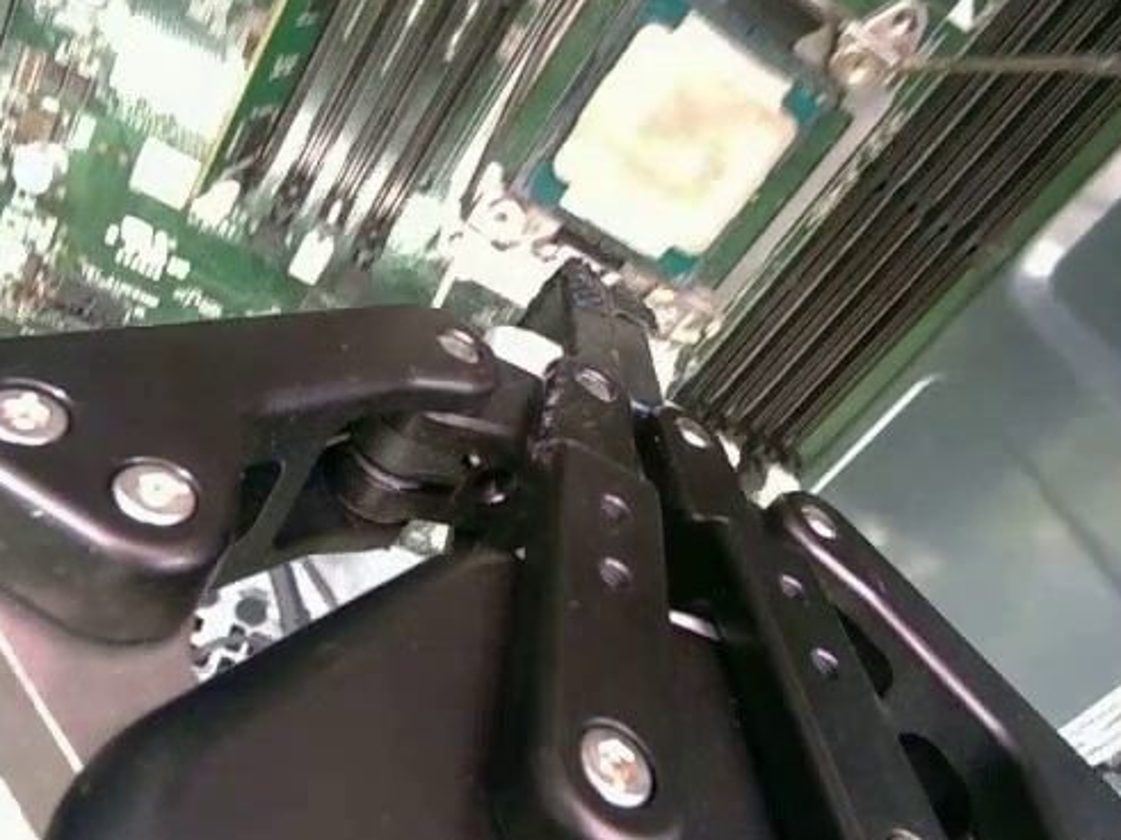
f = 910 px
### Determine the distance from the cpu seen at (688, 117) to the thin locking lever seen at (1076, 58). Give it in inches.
3.4 in.

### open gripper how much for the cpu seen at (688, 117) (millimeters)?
43 mm.

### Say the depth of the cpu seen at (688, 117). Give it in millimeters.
195 mm.

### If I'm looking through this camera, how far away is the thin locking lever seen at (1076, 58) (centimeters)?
19.5 cm.

